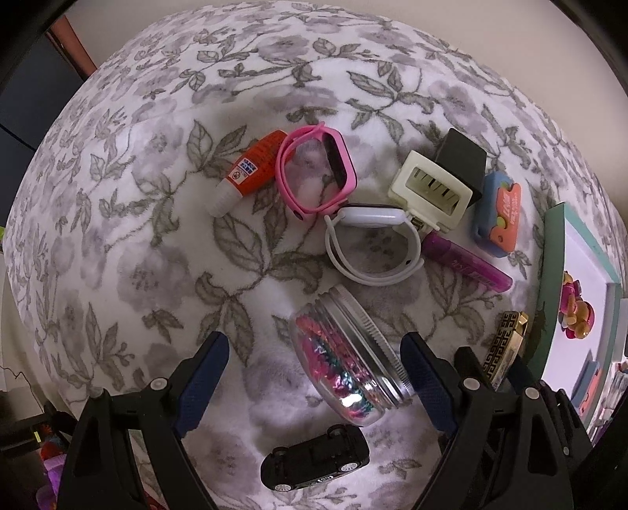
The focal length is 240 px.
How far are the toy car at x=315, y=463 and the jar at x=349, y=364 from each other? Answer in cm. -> Close to 8.1 cm.
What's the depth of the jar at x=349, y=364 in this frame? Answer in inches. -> I'd say 3.8 in.
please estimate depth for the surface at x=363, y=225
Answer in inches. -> Somewhere near 5.9 in.
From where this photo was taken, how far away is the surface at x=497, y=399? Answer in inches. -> I'd estimate 2.3 in.
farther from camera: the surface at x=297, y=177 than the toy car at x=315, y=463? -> yes
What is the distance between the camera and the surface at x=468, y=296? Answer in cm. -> It's about 15.1 cm away.
